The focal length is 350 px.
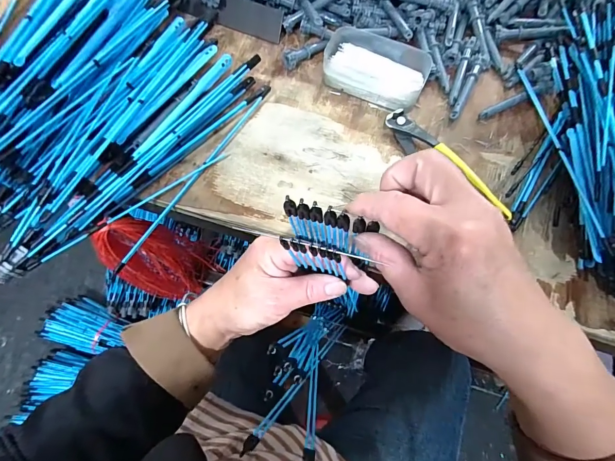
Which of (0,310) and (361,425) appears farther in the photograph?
(0,310)

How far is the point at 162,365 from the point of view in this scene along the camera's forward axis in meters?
0.25

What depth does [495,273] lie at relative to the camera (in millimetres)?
159

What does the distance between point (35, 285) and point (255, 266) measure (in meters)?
1.21

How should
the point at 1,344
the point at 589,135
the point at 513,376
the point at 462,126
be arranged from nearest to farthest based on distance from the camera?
the point at 513,376 < the point at 589,135 < the point at 462,126 < the point at 1,344

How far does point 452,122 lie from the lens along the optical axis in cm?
41.3

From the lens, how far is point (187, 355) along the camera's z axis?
258 millimetres

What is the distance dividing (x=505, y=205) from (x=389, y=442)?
303 mm

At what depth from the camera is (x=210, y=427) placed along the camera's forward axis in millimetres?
433

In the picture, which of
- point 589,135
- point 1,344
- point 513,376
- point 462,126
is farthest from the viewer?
point 1,344

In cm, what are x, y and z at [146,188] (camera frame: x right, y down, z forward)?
(-16.8, -4.4, 36.4)

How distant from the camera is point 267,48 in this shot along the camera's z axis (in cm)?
44.5

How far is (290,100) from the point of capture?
416 mm

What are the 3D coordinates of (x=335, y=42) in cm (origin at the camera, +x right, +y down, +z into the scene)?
(3.3, -22.3, 41.2)

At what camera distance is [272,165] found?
1.257 ft

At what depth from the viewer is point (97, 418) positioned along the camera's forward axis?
24.4 cm

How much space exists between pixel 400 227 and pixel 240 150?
10.28 inches

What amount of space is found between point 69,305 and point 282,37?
956mm

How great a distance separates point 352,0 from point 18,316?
1302mm

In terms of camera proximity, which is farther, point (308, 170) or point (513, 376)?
point (308, 170)

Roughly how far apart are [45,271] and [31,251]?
101.5 centimetres

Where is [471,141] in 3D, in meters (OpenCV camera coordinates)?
(0.187, -0.102, 0.397)

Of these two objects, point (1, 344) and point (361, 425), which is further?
point (1, 344)
